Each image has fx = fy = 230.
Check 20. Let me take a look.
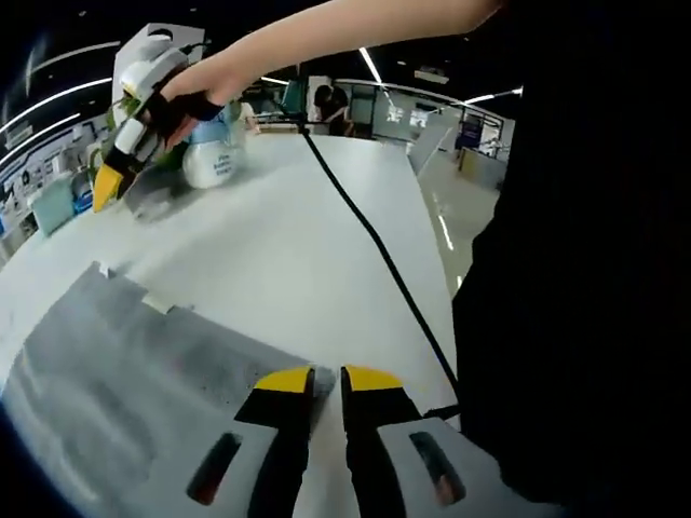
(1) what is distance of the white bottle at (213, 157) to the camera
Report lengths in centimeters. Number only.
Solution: 35.4
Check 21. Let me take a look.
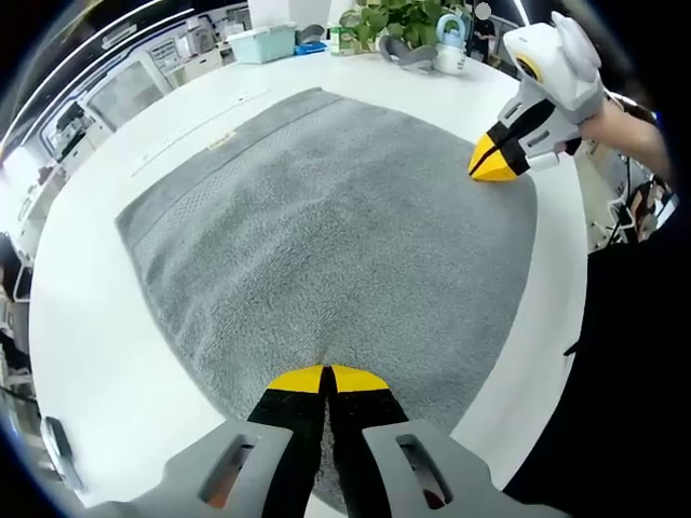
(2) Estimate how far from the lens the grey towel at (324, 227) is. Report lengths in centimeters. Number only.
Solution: 15.9
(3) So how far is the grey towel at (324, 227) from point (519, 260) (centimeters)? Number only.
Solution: 16.6
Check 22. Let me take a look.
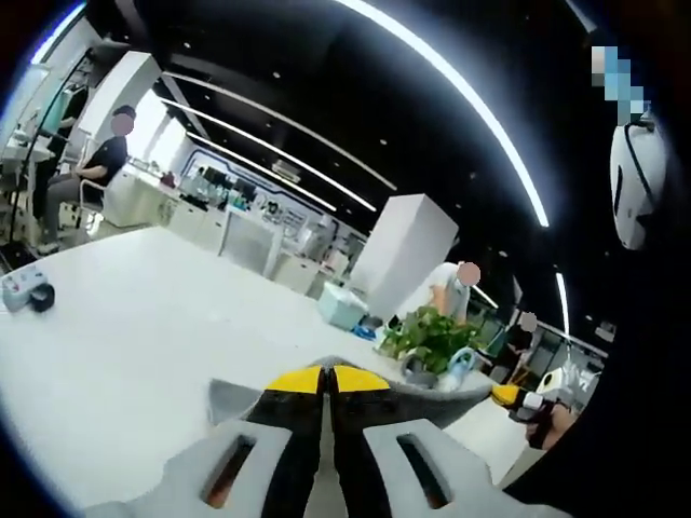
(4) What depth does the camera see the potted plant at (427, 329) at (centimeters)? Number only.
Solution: 80.3
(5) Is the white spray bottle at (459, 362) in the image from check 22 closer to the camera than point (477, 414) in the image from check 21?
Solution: no
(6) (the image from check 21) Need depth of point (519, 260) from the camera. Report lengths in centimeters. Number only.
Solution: 14.7
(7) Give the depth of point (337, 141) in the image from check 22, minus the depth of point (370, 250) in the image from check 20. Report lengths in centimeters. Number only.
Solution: 337.2
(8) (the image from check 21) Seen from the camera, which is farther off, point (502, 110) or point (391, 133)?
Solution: point (391, 133)
